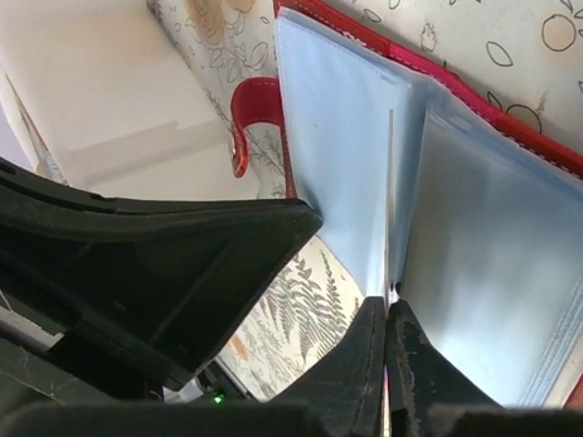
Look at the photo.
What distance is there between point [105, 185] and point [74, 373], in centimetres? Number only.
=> 8.8
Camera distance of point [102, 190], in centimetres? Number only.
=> 24.7
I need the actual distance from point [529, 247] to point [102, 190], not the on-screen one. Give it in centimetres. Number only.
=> 18.3
